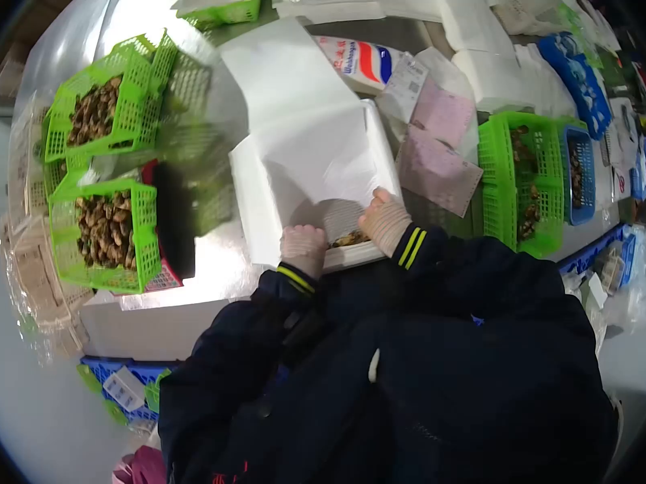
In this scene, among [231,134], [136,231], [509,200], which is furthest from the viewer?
[231,134]

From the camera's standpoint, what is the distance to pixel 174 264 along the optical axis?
531mm

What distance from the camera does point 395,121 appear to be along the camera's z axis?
0.50 m

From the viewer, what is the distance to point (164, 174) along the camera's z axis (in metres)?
0.49

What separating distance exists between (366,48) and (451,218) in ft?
1.51

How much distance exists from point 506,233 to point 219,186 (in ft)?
2.19

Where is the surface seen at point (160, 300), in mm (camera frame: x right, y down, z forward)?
(-463, 169, 587)

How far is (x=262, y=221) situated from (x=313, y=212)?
105 millimetres

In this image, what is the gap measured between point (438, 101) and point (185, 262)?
73.9 cm

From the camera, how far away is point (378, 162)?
0.43 meters

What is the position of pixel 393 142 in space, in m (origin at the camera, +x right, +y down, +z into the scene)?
(0.159, -0.225, 0.516)

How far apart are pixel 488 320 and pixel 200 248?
61.0 cm

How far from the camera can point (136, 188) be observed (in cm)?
33.9

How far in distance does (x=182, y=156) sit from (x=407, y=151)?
0.52 metres

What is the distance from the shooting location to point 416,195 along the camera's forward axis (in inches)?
21.70

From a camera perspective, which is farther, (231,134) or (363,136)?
(231,134)

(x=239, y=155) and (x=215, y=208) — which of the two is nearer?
(x=239, y=155)

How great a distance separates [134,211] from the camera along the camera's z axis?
0.33m

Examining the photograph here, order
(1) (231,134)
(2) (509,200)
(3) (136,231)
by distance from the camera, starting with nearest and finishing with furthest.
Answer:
(3) (136,231) → (2) (509,200) → (1) (231,134)

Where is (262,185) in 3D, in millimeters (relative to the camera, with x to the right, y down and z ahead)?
(-108, -100, 427)

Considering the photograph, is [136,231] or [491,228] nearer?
[136,231]

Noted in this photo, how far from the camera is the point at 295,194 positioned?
469 mm

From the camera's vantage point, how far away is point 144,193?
1.229ft
